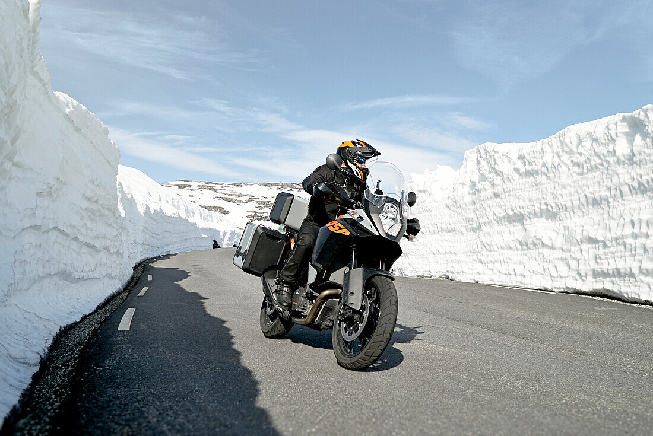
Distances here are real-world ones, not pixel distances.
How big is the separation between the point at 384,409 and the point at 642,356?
318cm

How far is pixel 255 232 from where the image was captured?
5055 mm

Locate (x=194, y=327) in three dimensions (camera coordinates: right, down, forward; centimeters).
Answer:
(-158, 131, 514)

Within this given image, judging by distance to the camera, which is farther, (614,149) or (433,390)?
(614,149)

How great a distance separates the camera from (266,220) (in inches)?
2876

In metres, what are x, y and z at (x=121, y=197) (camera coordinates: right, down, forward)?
(-10.12, -1.00, 21.28)

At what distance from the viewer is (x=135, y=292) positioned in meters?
8.74

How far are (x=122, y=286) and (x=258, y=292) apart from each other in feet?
11.2

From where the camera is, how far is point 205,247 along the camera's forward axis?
138 feet

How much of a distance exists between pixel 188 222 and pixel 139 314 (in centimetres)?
3412

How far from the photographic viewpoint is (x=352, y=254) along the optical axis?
12.3 ft

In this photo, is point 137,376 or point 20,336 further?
point 20,336

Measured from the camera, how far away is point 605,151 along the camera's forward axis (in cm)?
1078

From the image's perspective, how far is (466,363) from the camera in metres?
3.77

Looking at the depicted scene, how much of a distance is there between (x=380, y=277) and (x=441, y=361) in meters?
1.01

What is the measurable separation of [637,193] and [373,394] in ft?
31.7

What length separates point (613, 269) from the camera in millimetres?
9336

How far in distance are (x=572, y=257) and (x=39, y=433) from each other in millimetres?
11295

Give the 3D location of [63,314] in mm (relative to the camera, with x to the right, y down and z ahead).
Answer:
(-3221, 1176, 5262)

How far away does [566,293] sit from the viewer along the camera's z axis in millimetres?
9766

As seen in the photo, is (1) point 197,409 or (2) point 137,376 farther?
(2) point 137,376

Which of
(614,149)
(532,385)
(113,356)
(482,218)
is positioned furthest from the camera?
(482,218)

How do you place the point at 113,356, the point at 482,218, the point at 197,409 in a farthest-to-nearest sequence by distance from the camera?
the point at 482,218 → the point at 113,356 → the point at 197,409
